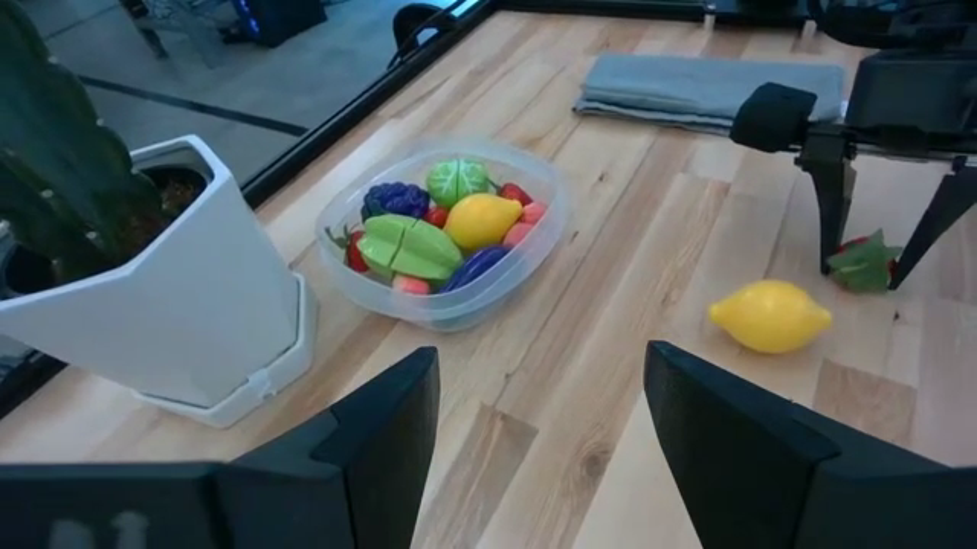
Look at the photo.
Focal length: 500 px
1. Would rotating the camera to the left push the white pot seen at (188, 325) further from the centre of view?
No
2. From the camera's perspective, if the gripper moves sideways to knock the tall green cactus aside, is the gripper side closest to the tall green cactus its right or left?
Left
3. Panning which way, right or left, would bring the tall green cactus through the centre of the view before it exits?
Left
